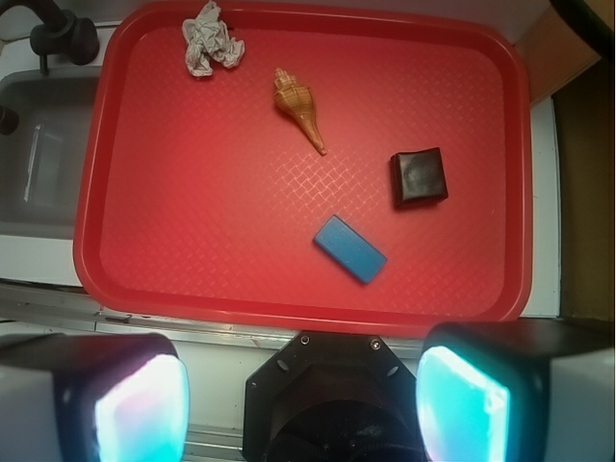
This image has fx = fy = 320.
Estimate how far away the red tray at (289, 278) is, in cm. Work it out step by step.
Physical span ≈ 41.8 cm
Edge pixels: (89, 149), (531, 187)
Span in pixels = sqrt((531 - 89)^2 + (187 - 149)^2) = 444 px
Distance = focal length * physical span / span in pixels = 320 * 41.8 / 444 = 30.1 cm
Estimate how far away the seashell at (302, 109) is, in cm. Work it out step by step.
Physical span ≈ 2.6 cm
Edge pixels: (292, 119), (313, 100)
Span in pixels = sqrt((313 - 292)^2 + (119 - 100)^2) = 28 px
Distance = focal length * physical span / span in pixels = 320 * 2.6 / 28 = 29.7 cm
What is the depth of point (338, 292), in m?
0.291
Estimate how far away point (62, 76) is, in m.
0.316
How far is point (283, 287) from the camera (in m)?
0.292
